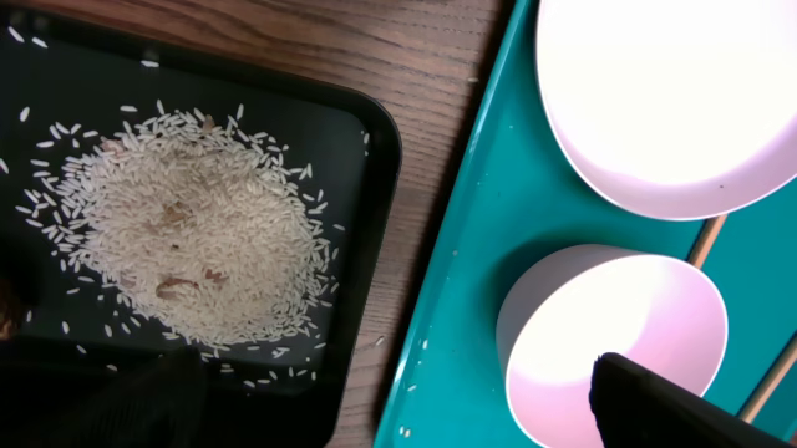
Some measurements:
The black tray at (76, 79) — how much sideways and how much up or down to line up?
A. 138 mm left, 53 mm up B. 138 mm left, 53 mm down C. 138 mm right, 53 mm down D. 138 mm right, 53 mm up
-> A
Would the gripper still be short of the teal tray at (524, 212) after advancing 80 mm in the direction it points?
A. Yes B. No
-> A
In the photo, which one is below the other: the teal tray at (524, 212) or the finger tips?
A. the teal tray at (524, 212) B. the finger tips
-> B
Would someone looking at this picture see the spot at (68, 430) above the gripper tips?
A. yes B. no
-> B
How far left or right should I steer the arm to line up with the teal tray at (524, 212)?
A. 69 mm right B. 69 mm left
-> A
